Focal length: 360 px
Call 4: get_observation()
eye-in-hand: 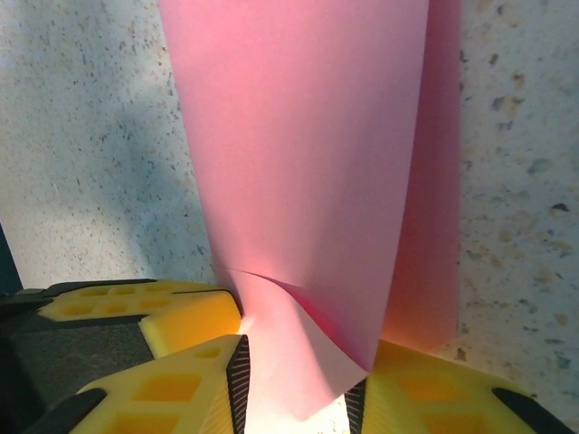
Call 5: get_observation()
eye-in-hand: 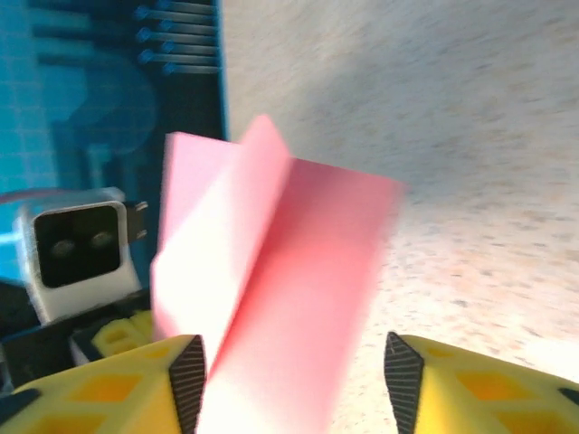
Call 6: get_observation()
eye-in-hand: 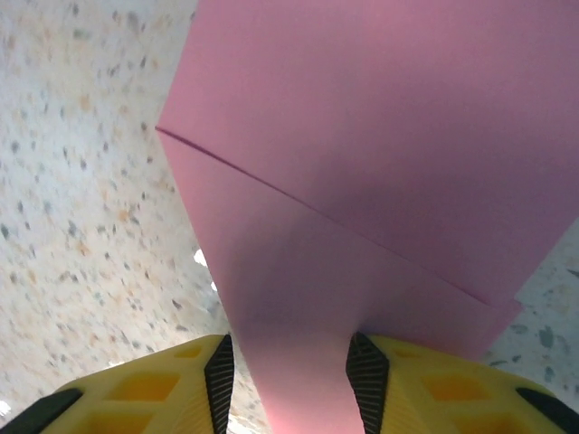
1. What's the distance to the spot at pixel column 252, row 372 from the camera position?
0.102m
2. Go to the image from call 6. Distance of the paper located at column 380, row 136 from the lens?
0.078m
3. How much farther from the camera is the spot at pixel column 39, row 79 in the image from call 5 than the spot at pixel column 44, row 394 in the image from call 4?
0.479m
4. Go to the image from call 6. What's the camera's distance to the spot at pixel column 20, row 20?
0.095m
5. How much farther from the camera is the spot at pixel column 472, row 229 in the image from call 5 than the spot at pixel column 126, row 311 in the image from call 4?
0.078m
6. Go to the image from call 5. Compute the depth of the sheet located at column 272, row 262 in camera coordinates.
0.113m
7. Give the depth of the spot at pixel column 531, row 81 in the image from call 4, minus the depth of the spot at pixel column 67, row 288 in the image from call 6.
-0.052m
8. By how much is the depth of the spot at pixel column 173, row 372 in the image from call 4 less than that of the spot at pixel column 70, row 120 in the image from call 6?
0.027m
